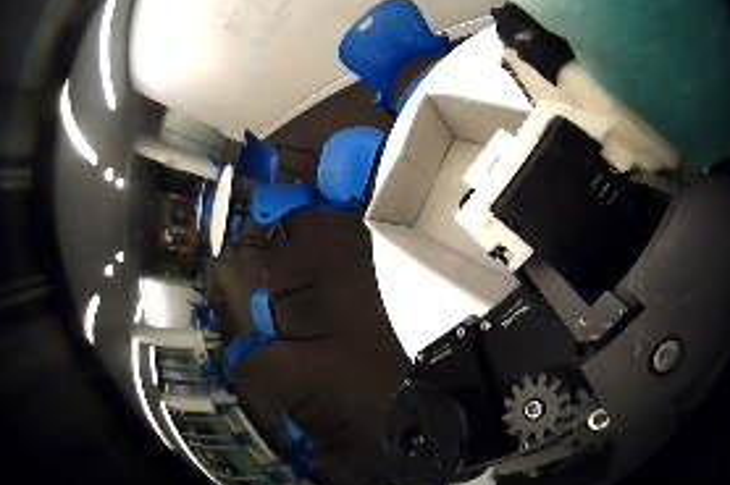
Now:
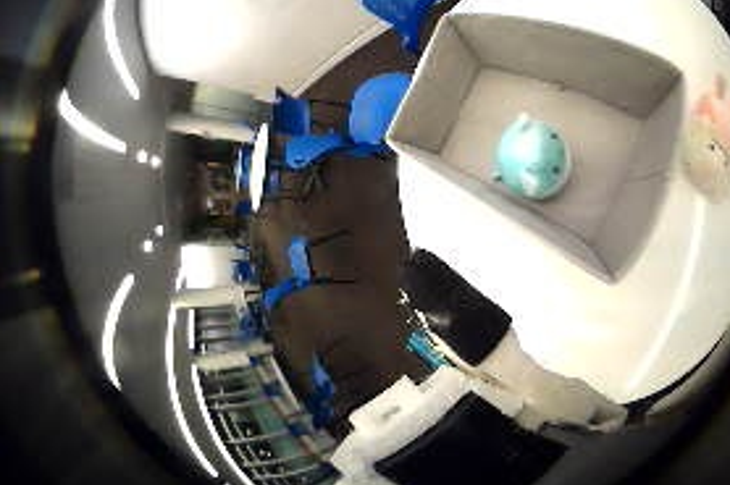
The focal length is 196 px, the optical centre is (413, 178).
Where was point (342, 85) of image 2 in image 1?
[311, 132]
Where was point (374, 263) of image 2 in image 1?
[341, 320]
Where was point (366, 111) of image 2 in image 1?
[335, 166]
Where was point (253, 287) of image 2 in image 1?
[213, 334]
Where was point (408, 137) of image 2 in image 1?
[385, 217]
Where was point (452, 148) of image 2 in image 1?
[427, 219]
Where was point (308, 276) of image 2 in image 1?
[272, 331]
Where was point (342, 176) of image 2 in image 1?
[307, 227]
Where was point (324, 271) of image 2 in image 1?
[288, 327]
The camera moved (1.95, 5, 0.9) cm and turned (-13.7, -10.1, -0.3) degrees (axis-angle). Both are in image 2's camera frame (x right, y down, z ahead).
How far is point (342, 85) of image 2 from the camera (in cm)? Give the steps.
Match in image 1: (311, 132)
Lens distortion: too large to triangulate
Depth ≈ 233.8 cm
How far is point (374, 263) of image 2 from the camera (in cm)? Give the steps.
Match in image 1: (341, 320)
Lens distortion: too large to triangulate
Depth ≈ 166.3 cm
